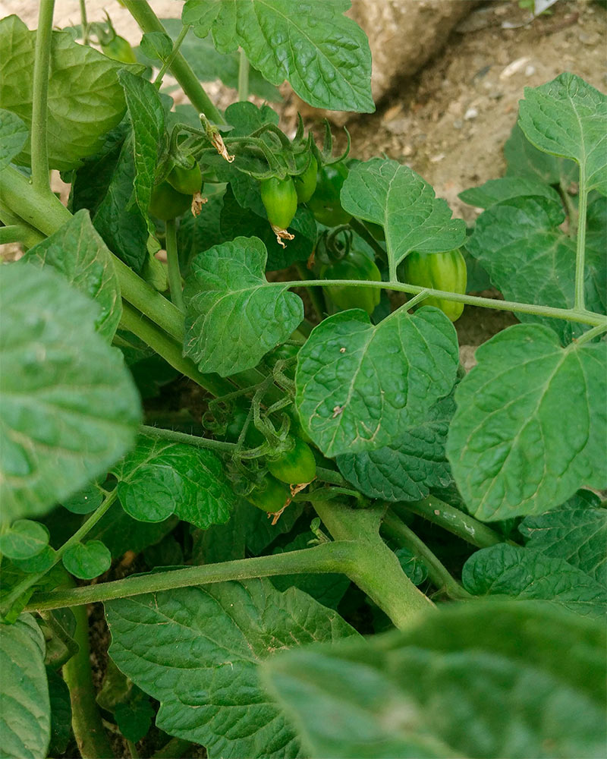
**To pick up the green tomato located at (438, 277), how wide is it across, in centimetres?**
2.8 cm

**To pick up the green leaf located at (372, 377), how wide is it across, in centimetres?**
6.5 cm

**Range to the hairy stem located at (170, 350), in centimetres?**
46.8 cm

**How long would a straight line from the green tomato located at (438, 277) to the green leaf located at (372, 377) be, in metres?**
0.090 m

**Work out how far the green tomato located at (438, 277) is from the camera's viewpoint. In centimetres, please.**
46.8 cm

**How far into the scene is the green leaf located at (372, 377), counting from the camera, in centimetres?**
39.7 cm

